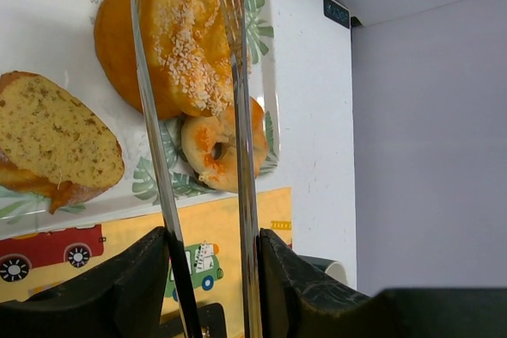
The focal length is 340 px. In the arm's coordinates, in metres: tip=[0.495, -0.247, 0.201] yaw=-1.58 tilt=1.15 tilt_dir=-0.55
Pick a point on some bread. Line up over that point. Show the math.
Bread: at (172, 48)
Spot straight below the gripper: (213, 235)
Error right in the image ≈ 0.045 m, after correcting for the viewing angle (in raw pixels, the point is left of the landing spot)
Error up in the image ≈ 0.126 m
Image right, in the arm's axes = (cos(yaw), sin(yaw)) = (cos(-1.58), sin(-1.58)) = (-0.009, -1.000)
Image up, in the arm's axes = (-sin(yaw), cos(yaw)) = (1.000, -0.009)
Move = error right × image right + error up × image up = 0.045 × (-0.009, -1.000) + 0.126 × (1.000, -0.009) = (0.126, -0.046) m
Goal = tip + move = (0.495, -0.247) + (0.126, -0.046) = (0.621, -0.293) m
Length of the move = √(0.126² + (-0.046)²) = 0.134 m
Already lined up (within 0.02 m)? 0.134 ≥ 0.02, so no
